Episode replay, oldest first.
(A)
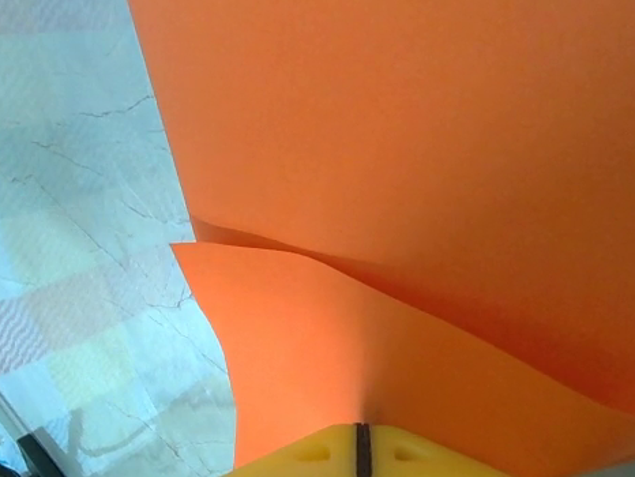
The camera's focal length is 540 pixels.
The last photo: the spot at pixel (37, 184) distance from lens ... 18.4 cm
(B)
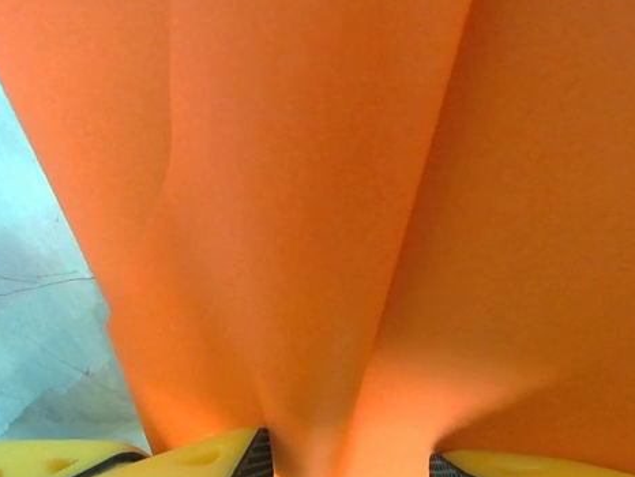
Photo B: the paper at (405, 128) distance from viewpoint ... 6.0 cm
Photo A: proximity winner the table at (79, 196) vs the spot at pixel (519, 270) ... the spot at pixel (519, 270)
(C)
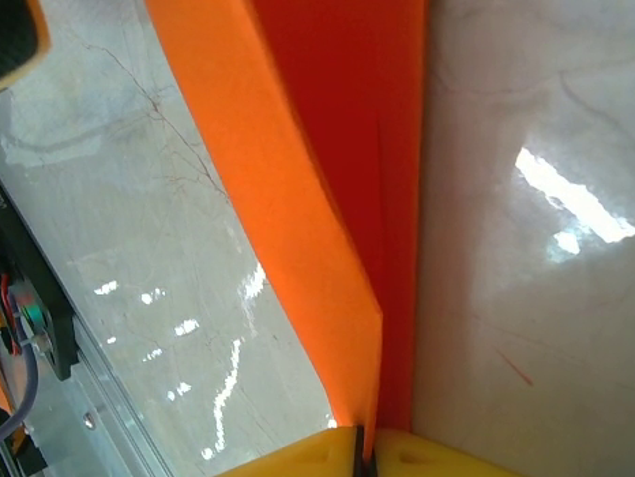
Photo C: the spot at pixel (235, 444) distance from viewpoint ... 15.1 cm
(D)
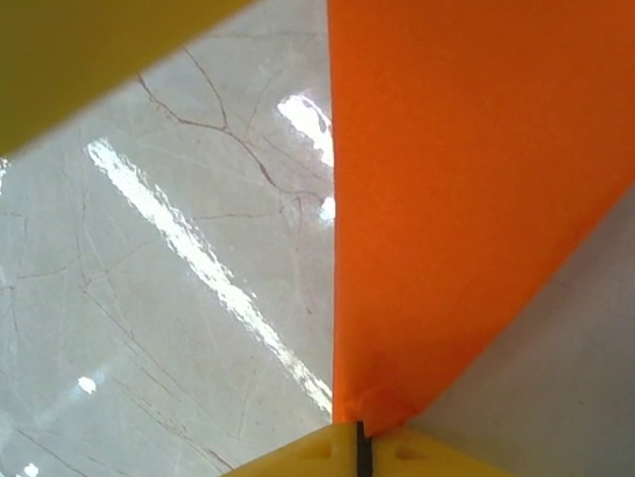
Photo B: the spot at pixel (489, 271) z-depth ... 6.5 cm
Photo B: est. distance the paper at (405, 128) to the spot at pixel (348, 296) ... 2.4 cm
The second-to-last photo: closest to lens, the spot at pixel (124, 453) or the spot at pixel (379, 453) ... the spot at pixel (379, 453)
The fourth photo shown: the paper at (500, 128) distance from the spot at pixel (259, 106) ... 3.7 cm
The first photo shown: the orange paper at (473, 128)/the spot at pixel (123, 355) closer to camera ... the orange paper at (473, 128)
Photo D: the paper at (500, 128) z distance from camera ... 6.5 cm
